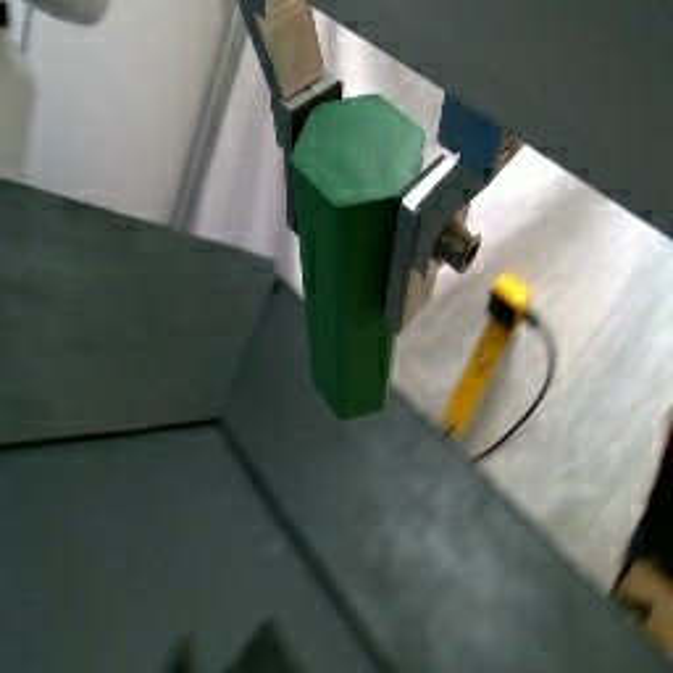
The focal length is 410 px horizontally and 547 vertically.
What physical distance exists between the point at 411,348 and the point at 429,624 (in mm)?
324

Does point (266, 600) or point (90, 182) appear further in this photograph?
point (90, 182)

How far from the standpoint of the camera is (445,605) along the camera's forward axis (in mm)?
445

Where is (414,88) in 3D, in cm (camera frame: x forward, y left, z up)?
(72.2, -15.1, 33.3)

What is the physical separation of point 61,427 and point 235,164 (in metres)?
0.632

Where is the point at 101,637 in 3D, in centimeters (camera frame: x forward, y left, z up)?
(32.1, 17.9, -17.6)

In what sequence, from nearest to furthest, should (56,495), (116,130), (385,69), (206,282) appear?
(56,495) < (206,282) < (385,69) < (116,130)

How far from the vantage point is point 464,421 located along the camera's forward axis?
58.5 centimetres

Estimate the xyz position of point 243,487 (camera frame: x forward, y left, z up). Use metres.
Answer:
(0.533, 0.110, -0.144)

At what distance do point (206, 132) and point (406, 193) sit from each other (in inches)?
38.76

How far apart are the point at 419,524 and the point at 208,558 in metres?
0.241

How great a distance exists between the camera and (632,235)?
0.504 m

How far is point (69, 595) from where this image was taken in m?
0.332

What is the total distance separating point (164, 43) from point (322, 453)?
0.743m

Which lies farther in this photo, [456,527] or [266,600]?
[456,527]

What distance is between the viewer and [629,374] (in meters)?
0.466

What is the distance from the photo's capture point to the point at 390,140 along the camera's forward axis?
4.84 inches

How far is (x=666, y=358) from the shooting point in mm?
448

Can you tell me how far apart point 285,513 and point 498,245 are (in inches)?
16.32

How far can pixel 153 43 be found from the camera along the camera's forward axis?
0.846m

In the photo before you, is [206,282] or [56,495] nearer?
[56,495]

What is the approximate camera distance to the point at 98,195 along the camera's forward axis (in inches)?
34.48

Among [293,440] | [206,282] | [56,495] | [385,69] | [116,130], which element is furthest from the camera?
[116,130]
